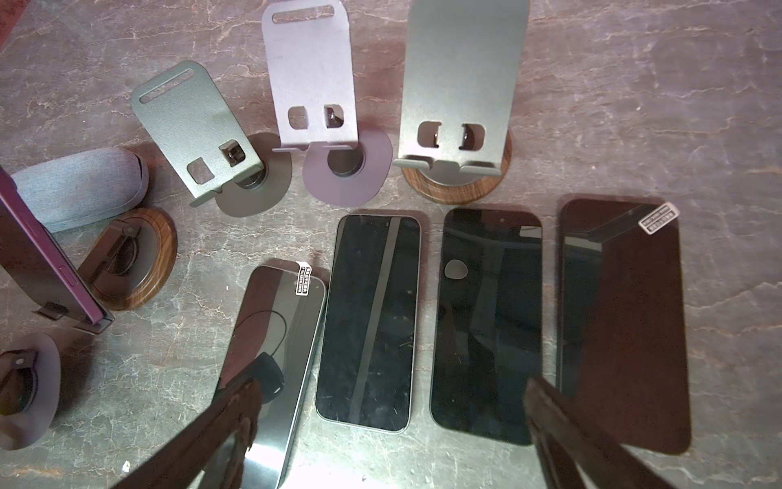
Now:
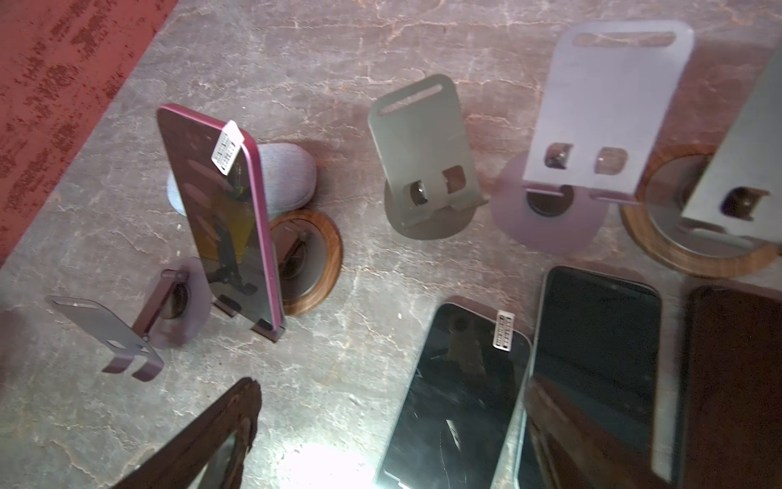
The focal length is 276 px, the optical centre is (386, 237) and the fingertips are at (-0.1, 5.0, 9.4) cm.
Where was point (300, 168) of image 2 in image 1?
[123, 168]
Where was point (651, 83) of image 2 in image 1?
[334, 47]
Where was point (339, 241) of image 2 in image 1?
[172, 231]
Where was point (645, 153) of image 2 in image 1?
[352, 105]
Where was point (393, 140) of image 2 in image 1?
[161, 124]
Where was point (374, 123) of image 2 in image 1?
[139, 110]
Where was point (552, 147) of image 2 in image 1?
[290, 111]
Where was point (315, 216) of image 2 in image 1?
[148, 212]
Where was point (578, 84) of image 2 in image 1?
[289, 55]
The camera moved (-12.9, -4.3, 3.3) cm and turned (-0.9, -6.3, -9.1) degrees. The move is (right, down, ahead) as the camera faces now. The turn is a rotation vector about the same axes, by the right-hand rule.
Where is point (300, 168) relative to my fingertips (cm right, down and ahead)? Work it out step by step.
Same point in image 1: (123, 168)
Lens distortion: small
Without the rotation = (123, 168) rotated by (0.9, 6.3, 9.1) degrees = (187, 135)
Disparity in x = 187 - 300 = -113 px
Pixels from centre = 187 - 386 = -199 px
Depth = (focal length × move right - pixels from centre × move ahead) / disparity = (276 × (-12.9) - (-199) × 3.3) / (-113) = (-3560.4 - (-656.7)) / (-113) = -2903.7 / (-113) = 25.7 cm
Right of the camera ≈ -8.0 cm
Down from the camera ≈ -6.0 cm
Offset = (right, down, depth) - fingertips = (-8.0, -6.0, 25.7) - (-0.1, 5.0, 9.4) = (-7.9, -11.0, 16.3) cm
If I closed now, would that point be between the fingertips? no
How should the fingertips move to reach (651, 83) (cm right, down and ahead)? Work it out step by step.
Same point in image 1: (334, 47)
Lens distortion: small
Without the rotation = (334, 47) rotated by (0.9, 6.3, 9.1) degrees = (395, 39)
Disparity in x = 395 - 651 = -256 px
Pixels from centre = 395 - 386 = 9 px
Depth = (focal length × move right - pixels from centre × move ahead) / disparity = (276 × (-12.9) - 9 × 3.3) / (-256) = (-3560.4 - 29.7) / (-256) = -3590.1 / (-256) = 14.0 cm
Right of the camera ≈ 13.5 cm
Down from the camera ≈ -7.3 cm
Offset = (right, down, depth) - fingertips = (13.5, -7.3, 14.0) - (-0.1, 5.0, 9.4) = (13.6, -12.3, 4.6) cm
If I closed now, would that point be between the fingertips? no
